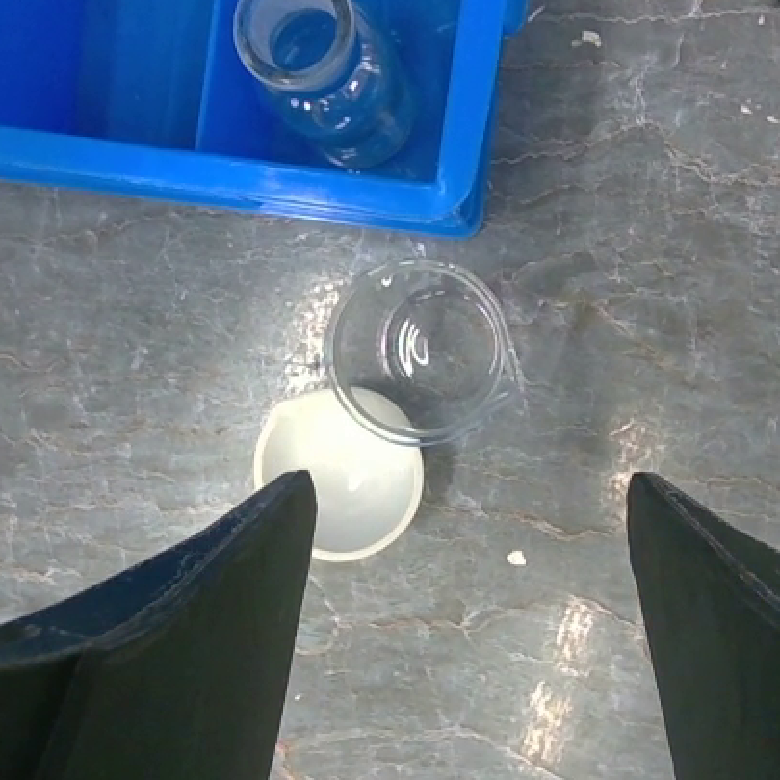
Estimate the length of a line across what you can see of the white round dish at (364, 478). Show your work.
Real span ≈ 6.4 cm
Edge pixels: (263, 434), (404, 527)
Span in pixels = √((404 − 263)² + (527 − 434)²) = 169 px
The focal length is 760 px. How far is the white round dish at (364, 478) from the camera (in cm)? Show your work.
Distance = focal length × real span ÷ span in pixels = 760 × 6.4 ÷ 169 = 28.8 cm
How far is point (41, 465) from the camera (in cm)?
31.5
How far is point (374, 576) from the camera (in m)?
0.306
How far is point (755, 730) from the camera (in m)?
0.083
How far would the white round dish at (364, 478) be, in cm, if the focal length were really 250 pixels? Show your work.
Distance = focal length × real span ÷ span in pixels = 250 × 6.4 ÷ 169 = 9.5 cm
